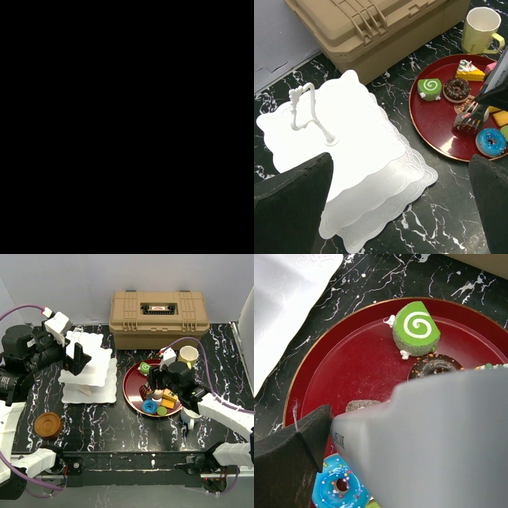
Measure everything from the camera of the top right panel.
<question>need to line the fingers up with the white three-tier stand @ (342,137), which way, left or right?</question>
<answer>left</answer>
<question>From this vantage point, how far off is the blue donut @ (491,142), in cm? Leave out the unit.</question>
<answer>53.2</answer>
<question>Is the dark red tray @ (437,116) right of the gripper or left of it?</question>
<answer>right</answer>
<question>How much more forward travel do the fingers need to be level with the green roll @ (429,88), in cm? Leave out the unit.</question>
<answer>36.4</answer>
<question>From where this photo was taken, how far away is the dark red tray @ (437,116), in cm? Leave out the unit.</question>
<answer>58.0</answer>
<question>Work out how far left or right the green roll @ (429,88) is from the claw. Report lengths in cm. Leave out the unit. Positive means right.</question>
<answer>6.8</answer>
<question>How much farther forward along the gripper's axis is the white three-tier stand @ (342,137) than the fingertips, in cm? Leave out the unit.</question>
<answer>10.0</answer>
